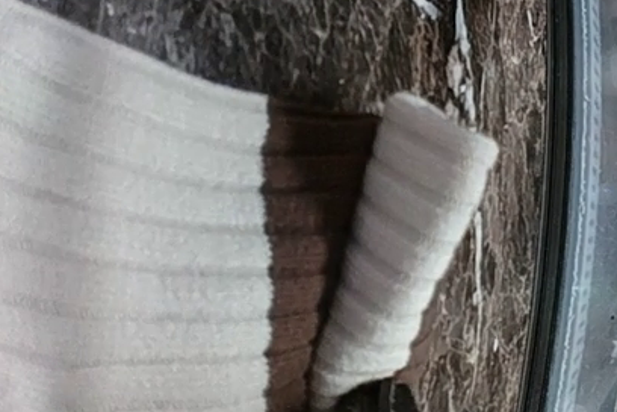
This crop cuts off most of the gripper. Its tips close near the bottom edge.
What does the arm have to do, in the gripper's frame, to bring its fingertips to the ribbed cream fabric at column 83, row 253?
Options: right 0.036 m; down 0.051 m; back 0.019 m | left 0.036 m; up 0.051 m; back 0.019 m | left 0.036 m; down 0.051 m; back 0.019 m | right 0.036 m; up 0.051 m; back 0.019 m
left 0.036 m; up 0.051 m; back 0.019 m
